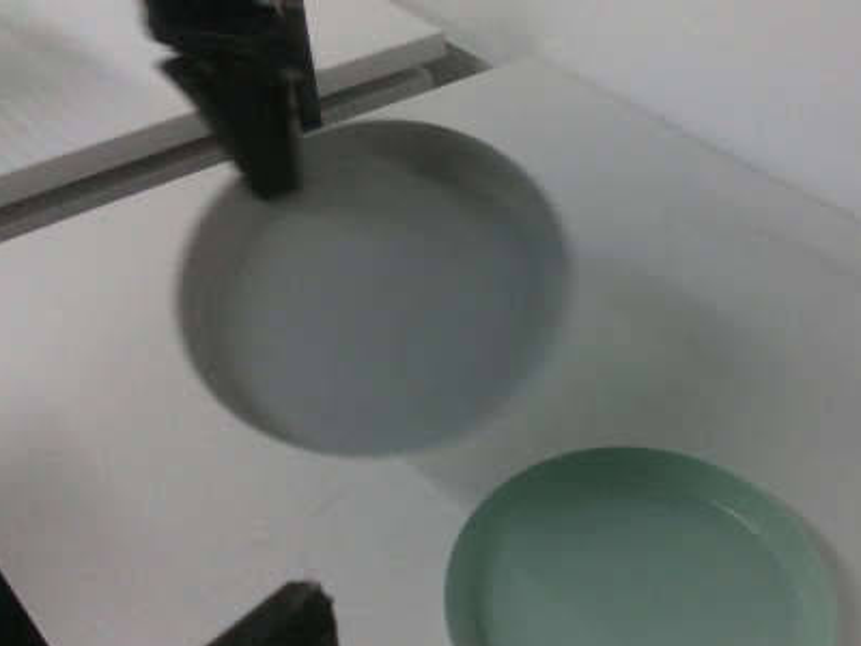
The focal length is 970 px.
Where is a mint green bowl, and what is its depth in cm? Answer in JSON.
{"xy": [644, 612], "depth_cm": 46.2}
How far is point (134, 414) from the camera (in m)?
0.558
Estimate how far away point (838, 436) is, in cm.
55.9
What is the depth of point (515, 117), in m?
0.840
